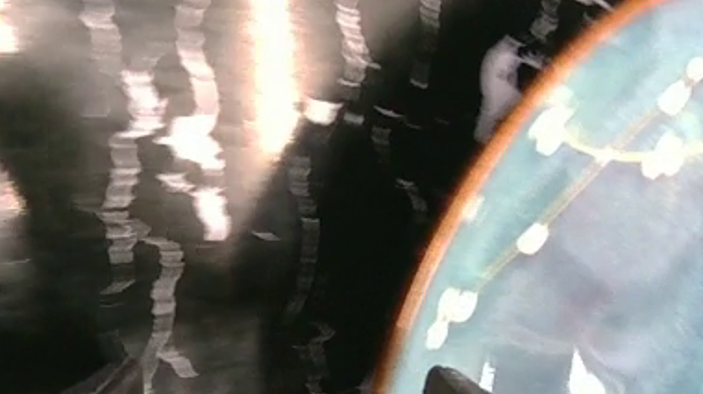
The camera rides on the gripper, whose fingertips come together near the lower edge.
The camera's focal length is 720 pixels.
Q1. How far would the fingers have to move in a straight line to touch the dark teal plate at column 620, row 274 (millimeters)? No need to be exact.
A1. 136 mm

